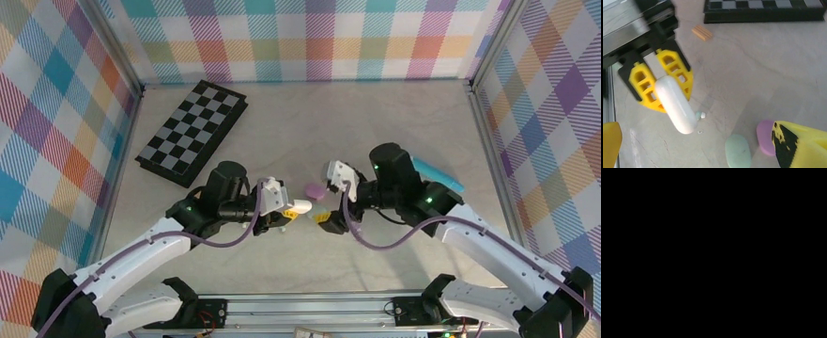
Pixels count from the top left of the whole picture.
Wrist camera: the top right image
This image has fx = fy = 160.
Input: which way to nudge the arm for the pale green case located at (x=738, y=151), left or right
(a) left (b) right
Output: b
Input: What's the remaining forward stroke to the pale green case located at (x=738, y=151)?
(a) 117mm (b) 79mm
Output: a
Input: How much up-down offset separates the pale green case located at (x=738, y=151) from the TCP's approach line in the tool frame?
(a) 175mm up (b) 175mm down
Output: b
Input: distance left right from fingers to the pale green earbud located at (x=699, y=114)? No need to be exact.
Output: 10mm to the right
